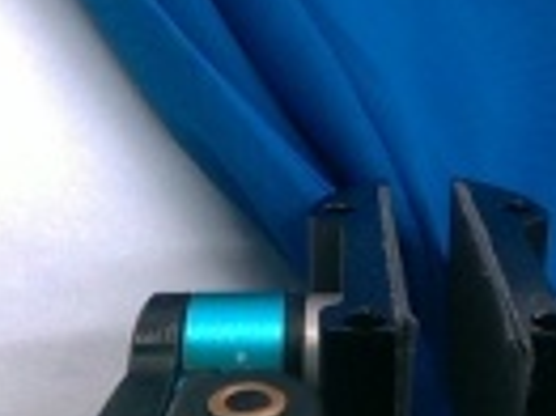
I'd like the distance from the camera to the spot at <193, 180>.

108 millimetres

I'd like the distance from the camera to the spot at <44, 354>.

102 millimetres

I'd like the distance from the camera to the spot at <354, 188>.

102 millimetres

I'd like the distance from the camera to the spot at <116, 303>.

108 millimetres

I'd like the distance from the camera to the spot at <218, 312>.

83 millimetres

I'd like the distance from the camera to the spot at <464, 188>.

102 millimetres

